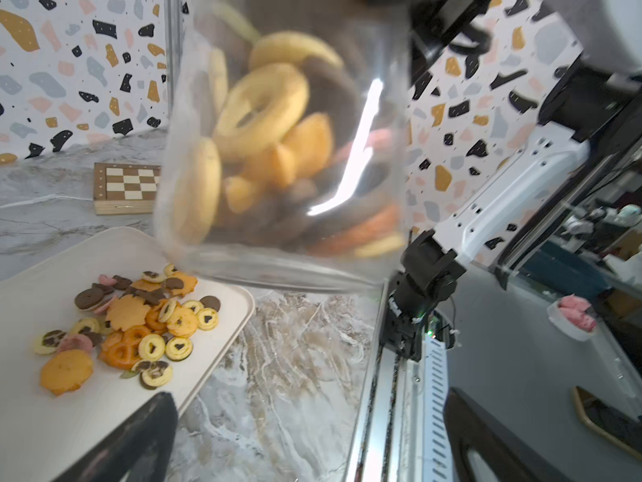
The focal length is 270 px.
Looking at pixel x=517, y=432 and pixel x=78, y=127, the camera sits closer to pixel x=517, y=432.
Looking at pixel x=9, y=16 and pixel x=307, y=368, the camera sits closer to pixel x=307, y=368.
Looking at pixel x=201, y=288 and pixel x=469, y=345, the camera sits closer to pixel x=201, y=288.
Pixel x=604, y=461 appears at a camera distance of 416 mm.
